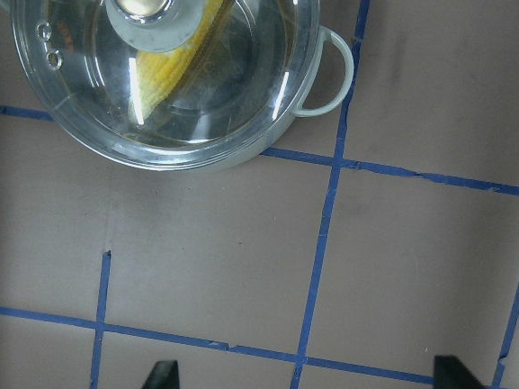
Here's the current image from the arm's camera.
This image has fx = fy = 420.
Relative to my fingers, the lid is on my left.
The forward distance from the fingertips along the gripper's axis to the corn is 23.6 cm.
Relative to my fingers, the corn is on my left.
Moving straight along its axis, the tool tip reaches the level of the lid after 27.4 cm.
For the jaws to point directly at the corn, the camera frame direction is up.
